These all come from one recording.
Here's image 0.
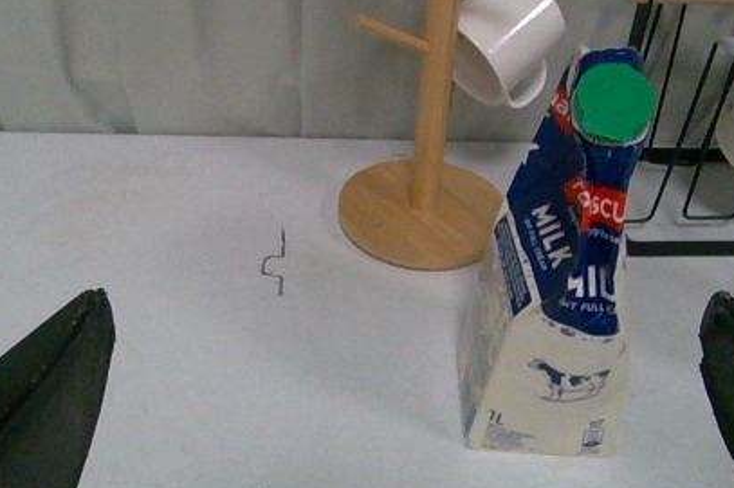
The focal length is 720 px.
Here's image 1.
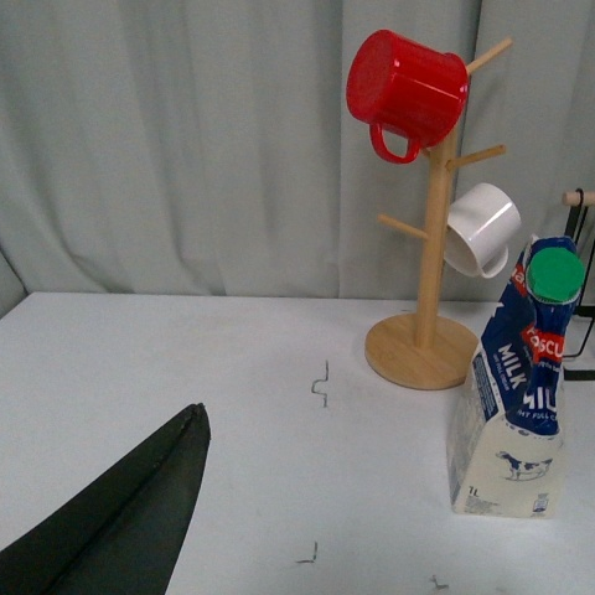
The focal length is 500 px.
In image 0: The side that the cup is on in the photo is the right.
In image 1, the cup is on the right.
